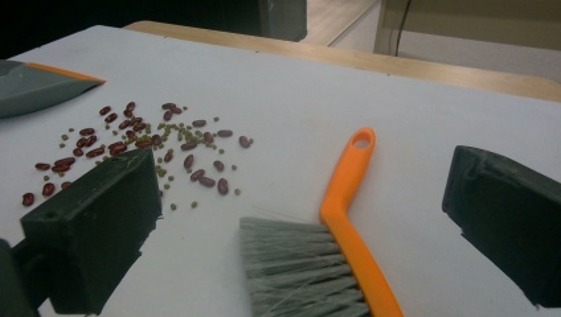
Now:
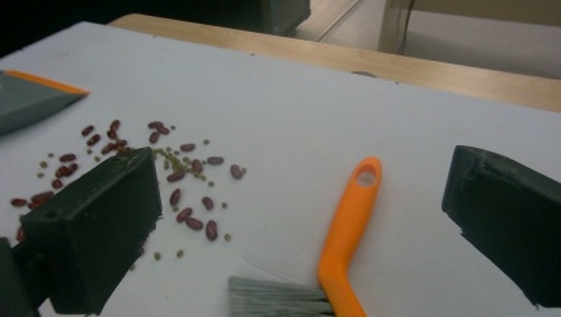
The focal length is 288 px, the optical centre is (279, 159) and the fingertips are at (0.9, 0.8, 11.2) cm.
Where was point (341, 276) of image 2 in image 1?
[341, 214]
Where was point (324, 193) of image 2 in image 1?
[324, 157]
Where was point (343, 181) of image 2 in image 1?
[341, 147]
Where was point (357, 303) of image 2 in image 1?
[356, 233]
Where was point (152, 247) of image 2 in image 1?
[169, 200]
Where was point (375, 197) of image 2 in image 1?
[369, 157]
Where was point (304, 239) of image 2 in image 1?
[307, 192]
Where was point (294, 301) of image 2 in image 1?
[299, 234]
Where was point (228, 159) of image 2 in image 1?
[236, 131]
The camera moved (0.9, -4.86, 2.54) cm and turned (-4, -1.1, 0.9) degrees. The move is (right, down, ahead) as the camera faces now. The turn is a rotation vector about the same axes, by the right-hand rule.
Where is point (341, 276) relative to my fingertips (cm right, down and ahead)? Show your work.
In image 1: (341, 214)
Lens distortion: small
With the camera's turn undone = (341, 214) rotated by (4, 1.1, -0.9) degrees = (347, 193)
Disparity in y = 193 - 276 = -83 px
Pixels from centre = 193 - 159 = 34 px
Depth = (focal length * move down - pixels from centre * move ahead) / disparity = (288 * (-4.86) - 34 * 2.54) / (-83) = (-1399.68 - 86.36) / (-83) = -1486.04 / (-83) = 17.9 cm
Right of the camera = (x - centre x) * depth / focal length = (341 - 279) * 17.9 / 288 = 3.9 cm
Down from the camera = (y - centre y) * depth / focal length = (276 - 159) * 17.9 / 288 = 7.3 cm
Offset = (right, down, depth) - fingertips = (3.9, 7.3, 17.9) - (0.9, 0.8, 11.2) = (3.0, 6.5, 6.7) cm
Between the fingers? no
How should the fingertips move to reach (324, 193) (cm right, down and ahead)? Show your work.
In image 1: (324, 157)
Lens distortion: small
With the camera's turn undone = (324, 157) rotated by (4, 1.1, -0.9) degrees = (330, 136)
Disparity in y = 136 - 193 = -57 px
Pixels from centre = 136 - 159 = -23 px
Depth = (focal length * move down - pixels from centre * move ahead) / disparity = (288 * (-4.86) - (-23) * 2.54) / (-57) = (-1399.68 - (-58.42)) / (-57) = -1341.26 / (-57) = 23.5 cm
Right of the camera = (x - centre x) * depth / focal length = (324 - 279) * 23.5 / 288 = 3.7 cm
Down from the camera = (y - centre y) * depth / focal length = (193 - 159) * 23.5 / 288 = 2.8 cm
Offset = (right, down, depth) - fingertips = (3.7, 2.8, 23.5) - (0.9, 0.8, 11.2) = (2.8, 2.0, 12.3) cm
Between the fingers? no
